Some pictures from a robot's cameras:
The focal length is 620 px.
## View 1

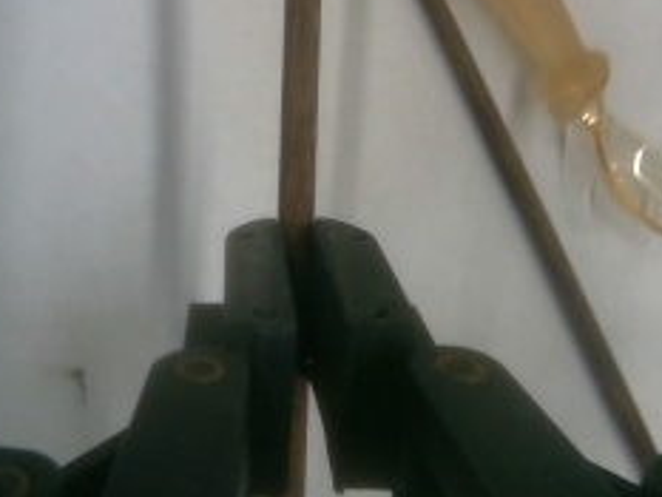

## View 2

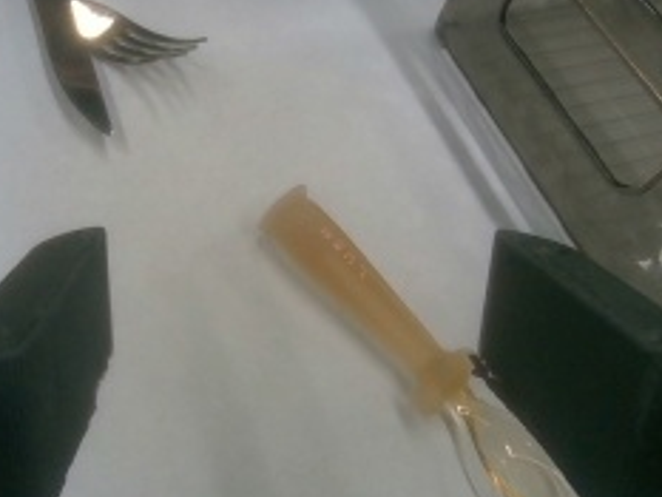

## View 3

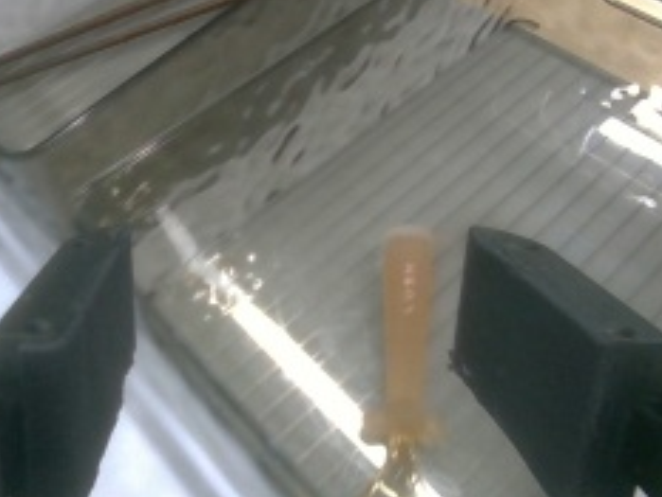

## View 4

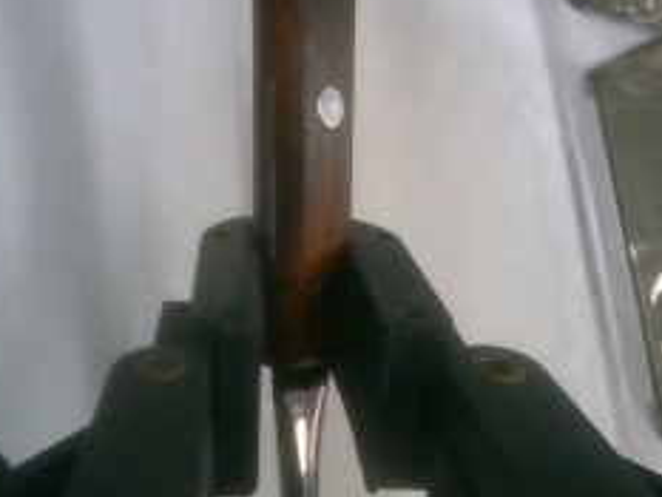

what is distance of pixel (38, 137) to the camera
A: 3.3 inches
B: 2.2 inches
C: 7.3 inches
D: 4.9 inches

D

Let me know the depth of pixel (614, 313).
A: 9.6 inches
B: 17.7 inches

A

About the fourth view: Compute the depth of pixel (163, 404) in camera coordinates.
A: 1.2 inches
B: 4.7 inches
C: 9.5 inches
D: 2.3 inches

D

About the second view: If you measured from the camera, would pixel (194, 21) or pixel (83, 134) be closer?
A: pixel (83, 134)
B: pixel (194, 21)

A

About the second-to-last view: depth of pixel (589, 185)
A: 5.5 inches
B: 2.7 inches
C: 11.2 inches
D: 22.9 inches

C

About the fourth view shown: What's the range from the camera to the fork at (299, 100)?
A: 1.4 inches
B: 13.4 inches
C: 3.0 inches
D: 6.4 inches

C

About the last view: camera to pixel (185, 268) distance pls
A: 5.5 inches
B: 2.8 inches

A

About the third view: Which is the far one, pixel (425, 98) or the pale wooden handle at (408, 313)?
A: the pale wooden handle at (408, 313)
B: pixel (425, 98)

B

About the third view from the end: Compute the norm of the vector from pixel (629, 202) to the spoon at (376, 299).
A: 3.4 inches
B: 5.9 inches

A

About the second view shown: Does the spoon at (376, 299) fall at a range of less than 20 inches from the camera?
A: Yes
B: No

A

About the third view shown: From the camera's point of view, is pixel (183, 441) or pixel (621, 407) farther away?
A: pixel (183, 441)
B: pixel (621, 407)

A

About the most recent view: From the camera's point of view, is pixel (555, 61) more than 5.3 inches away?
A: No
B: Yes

B

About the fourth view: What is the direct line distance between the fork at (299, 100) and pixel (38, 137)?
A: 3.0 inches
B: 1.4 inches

A

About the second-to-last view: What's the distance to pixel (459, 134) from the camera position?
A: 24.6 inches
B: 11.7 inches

B

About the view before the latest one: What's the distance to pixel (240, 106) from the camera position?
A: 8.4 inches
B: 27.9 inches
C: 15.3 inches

A

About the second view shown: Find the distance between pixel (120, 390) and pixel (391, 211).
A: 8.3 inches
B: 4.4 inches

B

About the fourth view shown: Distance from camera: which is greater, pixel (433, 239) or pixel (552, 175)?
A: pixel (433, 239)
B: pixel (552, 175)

B

